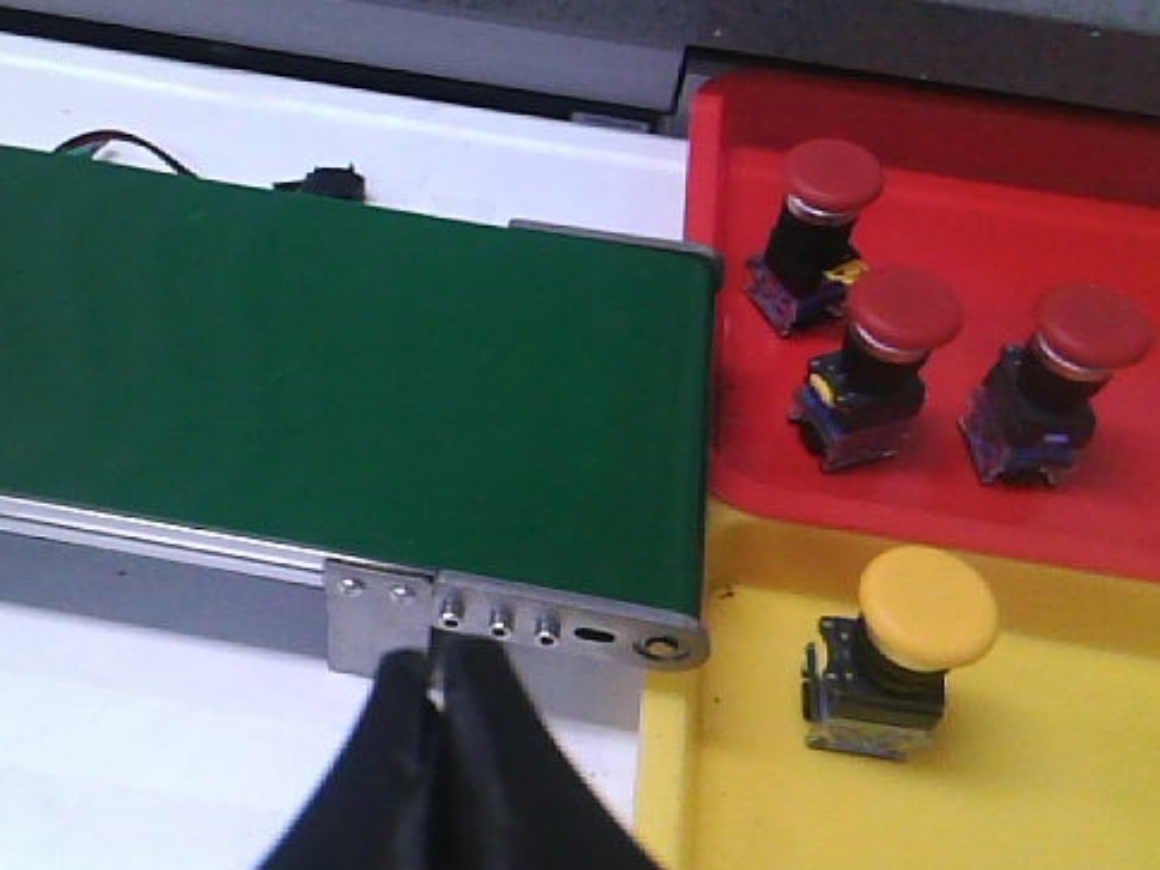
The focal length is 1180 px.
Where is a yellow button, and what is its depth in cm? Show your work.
Pixel: (931, 612)
Edge pixels: (861, 608), (995, 608)
Span in pixels = 995 − 861 = 134 px
True span ≈ 3.6 cm
Distance from the camera = focal length × true span ÷ span in pixels = 1180 × 3.6 ÷ 134 = 31.7 cm
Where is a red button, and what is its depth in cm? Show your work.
Pixel: (835, 178)
Edge pixels: (784, 176), (883, 176)
Span in pixels = 883 − 784 = 99 px
True span ≈ 3.5 cm
Distance from the camera = focal length × true span ÷ span in pixels = 1180 × 3.5 ÷ 99 = 41.7 cm
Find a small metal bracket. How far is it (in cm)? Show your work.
Pixel: (382, 609)
Edge pixels: (328, 614), (705, 657)
Span in pixels = √((705 − 328)² + (657 − 614)²) = 379 px
True span ≈ 11.4 cm
Distance from the camera = focal length × true span ÷ span in pixels = 1180 × 11.4 ÷ 379 = 35.5 cm
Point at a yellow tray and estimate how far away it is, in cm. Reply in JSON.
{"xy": [1017, 868], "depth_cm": 36.4}
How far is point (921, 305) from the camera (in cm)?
40.2
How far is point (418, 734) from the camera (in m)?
0.093
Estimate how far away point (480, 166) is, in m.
0.556
